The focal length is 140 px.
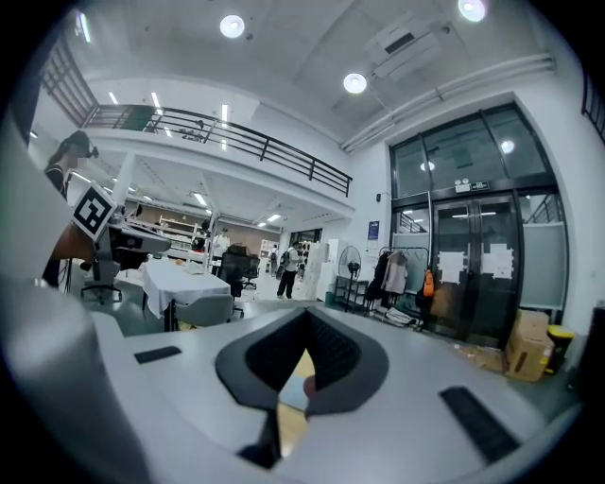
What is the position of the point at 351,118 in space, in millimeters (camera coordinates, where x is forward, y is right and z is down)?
(3697, 1425, -3869)

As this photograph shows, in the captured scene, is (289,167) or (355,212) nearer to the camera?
(289,167)

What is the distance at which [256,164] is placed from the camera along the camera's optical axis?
262.8 cm

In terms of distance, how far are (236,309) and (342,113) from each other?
5772 mm

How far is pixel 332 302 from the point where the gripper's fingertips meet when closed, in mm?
3727

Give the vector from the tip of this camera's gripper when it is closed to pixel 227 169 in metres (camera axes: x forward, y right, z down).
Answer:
(2.316, -1.548, -1.399)

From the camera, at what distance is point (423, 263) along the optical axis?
2.313m

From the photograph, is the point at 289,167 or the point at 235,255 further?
the point at 289,167

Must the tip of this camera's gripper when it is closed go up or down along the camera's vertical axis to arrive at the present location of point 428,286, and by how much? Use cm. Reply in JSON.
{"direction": "down", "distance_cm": 74.7}

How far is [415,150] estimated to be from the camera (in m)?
2.785

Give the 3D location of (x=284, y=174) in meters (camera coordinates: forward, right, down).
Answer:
(2.939, -0.498, -1.398)

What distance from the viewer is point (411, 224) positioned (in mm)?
2747

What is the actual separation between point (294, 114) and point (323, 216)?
10.994 ft

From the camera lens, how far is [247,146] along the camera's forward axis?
2.814m

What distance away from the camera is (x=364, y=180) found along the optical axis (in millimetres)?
3793

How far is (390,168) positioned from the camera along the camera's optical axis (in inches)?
131.12

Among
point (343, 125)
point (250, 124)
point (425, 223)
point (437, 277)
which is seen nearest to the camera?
point (437, 277)

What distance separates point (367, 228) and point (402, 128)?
288.9 cm

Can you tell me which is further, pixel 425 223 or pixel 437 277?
pixel 425 223

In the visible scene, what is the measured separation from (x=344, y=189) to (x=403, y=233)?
2.149 m

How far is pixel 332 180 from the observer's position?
3843 mm

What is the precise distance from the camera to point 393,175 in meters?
3.290

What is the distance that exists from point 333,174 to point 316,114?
6.609 feet

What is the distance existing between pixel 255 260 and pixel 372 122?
594.3 cm

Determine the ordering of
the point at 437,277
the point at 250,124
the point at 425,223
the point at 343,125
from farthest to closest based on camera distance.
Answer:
1. the point at 343,125
2. the point at 250,124
3. the point at 425,223
4. the point at 437,277

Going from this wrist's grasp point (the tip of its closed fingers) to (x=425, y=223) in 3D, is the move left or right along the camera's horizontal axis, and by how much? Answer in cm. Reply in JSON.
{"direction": "right", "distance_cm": 247.4}

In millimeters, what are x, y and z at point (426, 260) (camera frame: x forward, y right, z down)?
(2260, 2306, 423)
